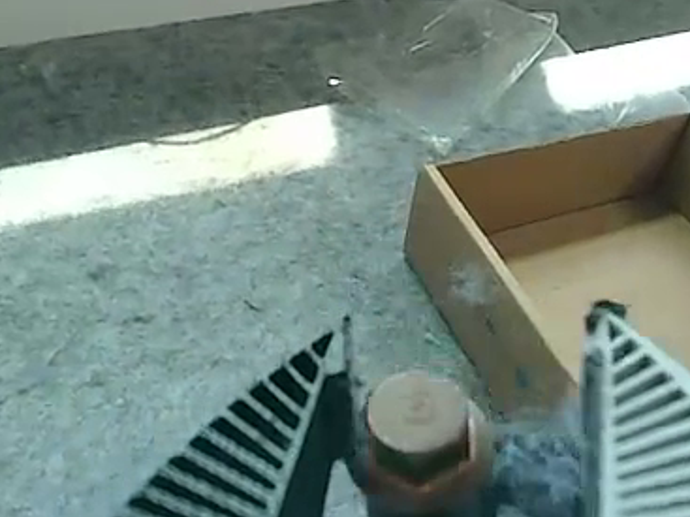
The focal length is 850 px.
**Is the spot at (222, 322) located more distant from the camera compared to the bolt seen at (418, 427)?**
Yes

**Range to the spot at (153, 476)?**
Around 9.9 centimeters

**Quick one: depth of the spot at (6, 38)?**
Around 45.2 centimeters

**Which sits closer to the camera, the spot at (557, 188) or the spot at (540, 442), in this frame?**
The spot at (540, 442)

**The spot at (134, 331) — depth?**
Around 32.7 centimeters

**Quick check: how far is the bolt seen at (418, 427) from the spot at (153, 476)?**
Around 3.6 centimeters

**Depth of the spot at (156, 277) from the viewer?**
Around 34.8 centimeters

